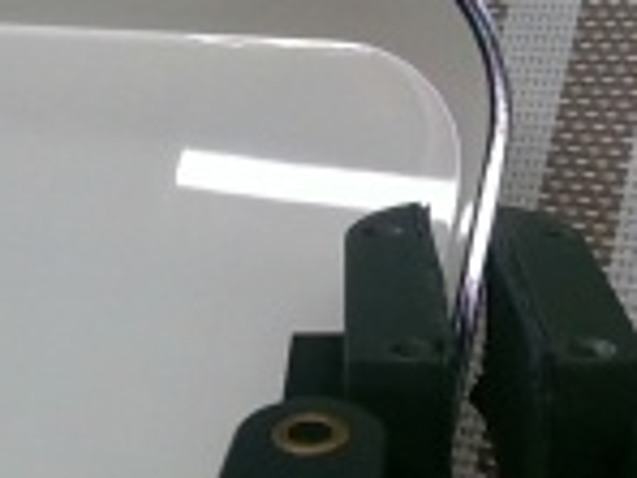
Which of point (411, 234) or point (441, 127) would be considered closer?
point (411, 234)

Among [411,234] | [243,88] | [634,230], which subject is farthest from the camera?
[243,88]

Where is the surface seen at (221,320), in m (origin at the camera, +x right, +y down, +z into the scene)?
(-0.012, 0.011, 0.122)

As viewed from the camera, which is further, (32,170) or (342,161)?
(32,170)

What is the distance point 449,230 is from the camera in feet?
0.37

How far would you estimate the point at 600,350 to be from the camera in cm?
7.3

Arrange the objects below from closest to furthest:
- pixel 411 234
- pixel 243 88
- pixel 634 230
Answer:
pixel 411 234 < pixel 634 230 < pixel 243 88

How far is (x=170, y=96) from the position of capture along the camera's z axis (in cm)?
15.0

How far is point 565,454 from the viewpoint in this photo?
72 millimetres

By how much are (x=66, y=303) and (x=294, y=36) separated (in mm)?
52

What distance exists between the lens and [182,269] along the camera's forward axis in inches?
5.11

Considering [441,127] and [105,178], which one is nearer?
[441,127]

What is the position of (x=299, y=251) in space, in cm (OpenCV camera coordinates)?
(-0.2, 0.2, 12.2)

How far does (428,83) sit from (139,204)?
0.05m

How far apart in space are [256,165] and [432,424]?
0.220 feet

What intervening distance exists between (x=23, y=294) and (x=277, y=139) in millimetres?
44

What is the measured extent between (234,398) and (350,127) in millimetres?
41

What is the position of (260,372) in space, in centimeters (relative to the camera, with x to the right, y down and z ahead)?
(-0.7, 1.6, 11.5)

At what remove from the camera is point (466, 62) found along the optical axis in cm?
10.8

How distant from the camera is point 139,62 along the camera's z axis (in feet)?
0.51

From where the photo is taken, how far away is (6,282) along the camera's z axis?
0.14 m

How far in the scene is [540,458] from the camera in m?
0.07
